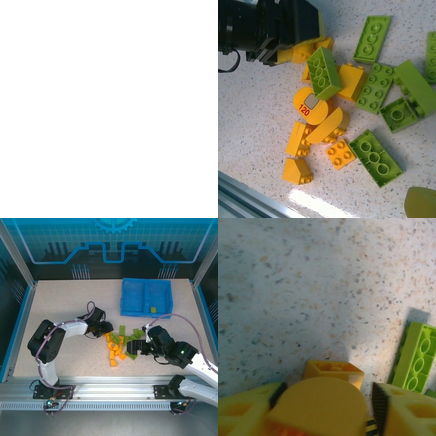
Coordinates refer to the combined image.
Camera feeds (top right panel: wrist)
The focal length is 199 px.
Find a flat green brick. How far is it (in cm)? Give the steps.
Pixel: (377, 158)
Opposite edges: (359, 136), (391, 180)
Apparent size = √((391 − 359)² + (180 − 136)²) = 54 px
True size ≈ 6.2 cm
Depth = focal length × true size ÷ apparent size = 199 × 6.2 ÷ 54 = 22.8 cm
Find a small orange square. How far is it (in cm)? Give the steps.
Pixel: (341, 153)
Opposite edges: (334, 144), (346, 164)
Apparent size = √((346 − 334)² + (164 − 144)²) = 23 px
True size ≈ 3.1 cm
Depth = focal length × true size ÷ apparent size = 199 × 3.1 ÷ 23 = 26.8 cm
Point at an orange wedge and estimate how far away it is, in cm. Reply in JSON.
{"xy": [295, 173], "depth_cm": 27.0}
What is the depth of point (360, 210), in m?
0.251
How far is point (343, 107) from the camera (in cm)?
28.6
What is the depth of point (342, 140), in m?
0.268
